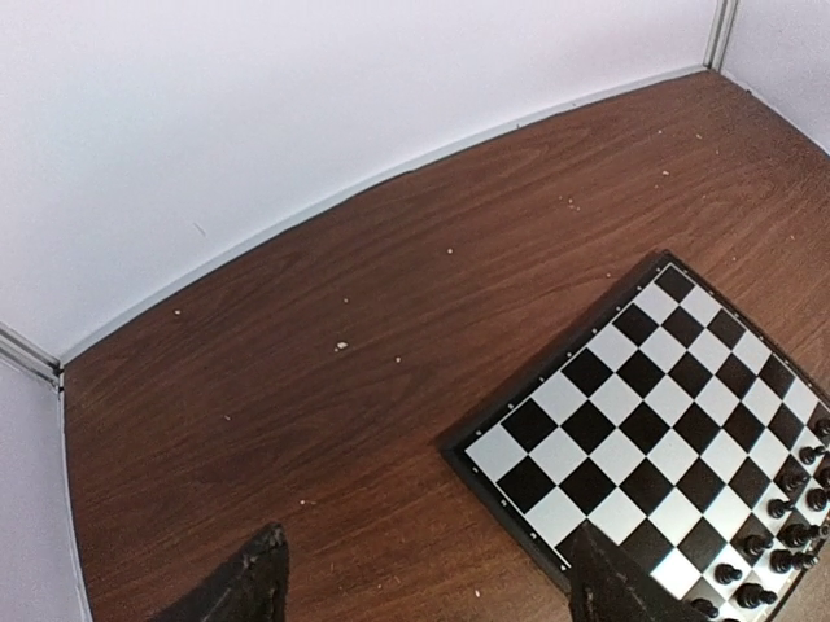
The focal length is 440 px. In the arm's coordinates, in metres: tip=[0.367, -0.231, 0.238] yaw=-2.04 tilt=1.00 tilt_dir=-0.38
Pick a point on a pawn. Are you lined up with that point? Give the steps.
Pawn: at (776, 508)
Where the gripper would land if it went straight down: (474, 564)
Offset right in the picture: about 0.235 m
Offset up in the picture: about 0.007 m
Picture right, in the arm's axes = (cos(yaw), sin(yaw)) = (cos(-2.04), sin(-2.04)) = (-0.452, -0.892)
Picture up, in the arm's axes = (-sin(yaw), cos(yaw)) = (0.892, -0.452)
Move = offset right * picture right + offset up * picture up = 0.235 * (-0.452, -0.892) + 0.007 * (0.892, -0.452) = (-0.100, -0.213) m
Goal = tip + move = (0.367, -0.231) + (-0.100, -0.213) = (0.267, -0.444) m
Distance to move = sqrt((-0.100)^2 + (-0.213)^2) = 0.235 m
Lined up (within 0.02 m)? 0.235 >= 0.02, so no
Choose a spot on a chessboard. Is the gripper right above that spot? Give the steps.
Chessboard: at (669, 430)
Where the gripper would land if it went straight down: (474, 564)
Offset right in the picture: about 0.152 m
Offset up in the picture: about 0.084 m
Picture right, in the arm's axes = (cos(yaw), sin(yaw)) = (cos(-2.04), sin(-2.04)) = (-0.452, -0.892)
Picture up, in the arm's axes = (-sin(yaw), cos(yaw)) = (0.892, -0.452)
Move = offset right * picture right + offset up * picture up = 0.152 * (-0.452, -0.892) + 0.084 * (0.892, -0.452) = (0.006, -0.174) m
Goal = tip + move = (0.367, -0.231) + (0.006, -0.174) = (0.373, -0.405) m
Distance to move = sqrt(0.006^2 + (-0.174)^2) = 0.174 m
Lined up (within 0.02 m)? 0.174 >= 0.02, so no
